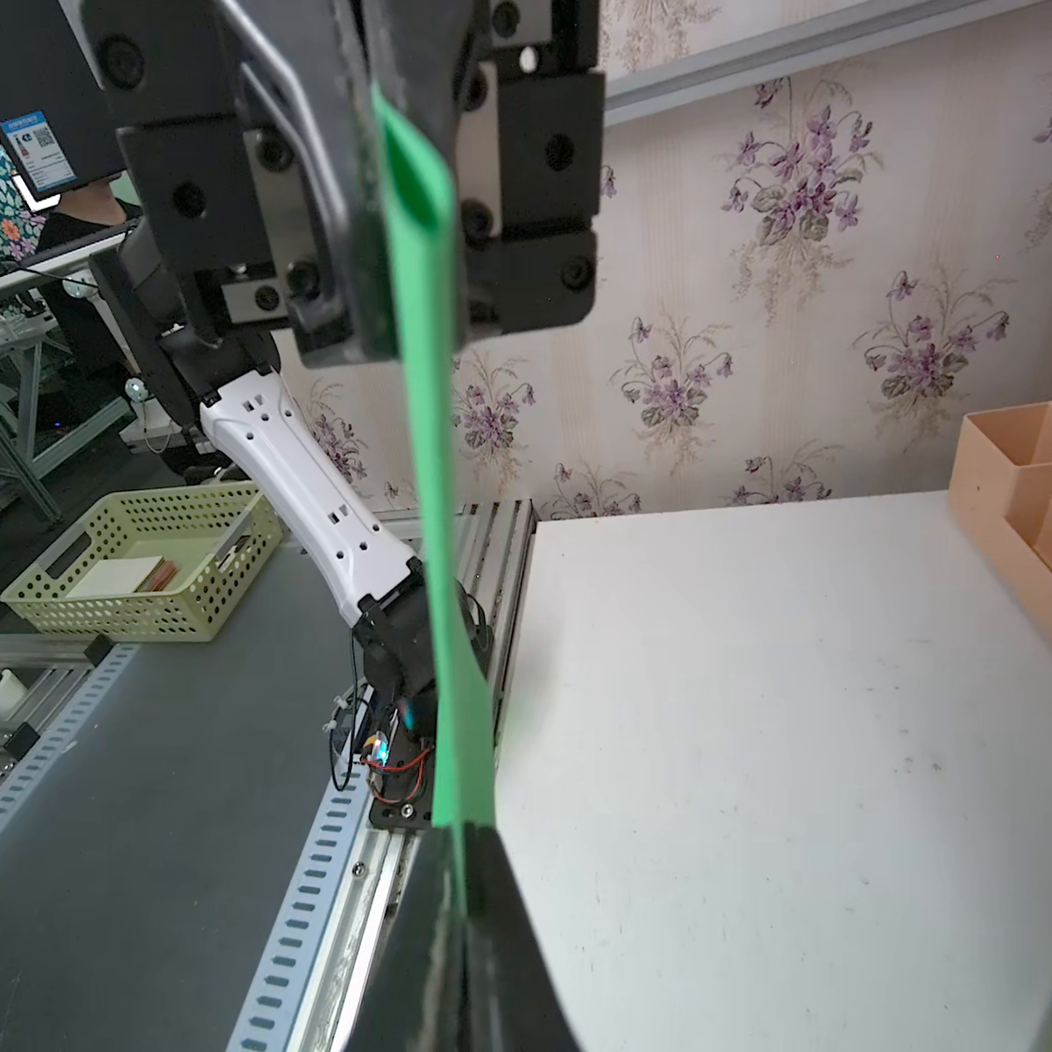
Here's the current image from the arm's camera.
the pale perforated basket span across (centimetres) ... 32
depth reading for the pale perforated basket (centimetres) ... 86
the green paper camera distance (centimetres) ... 7
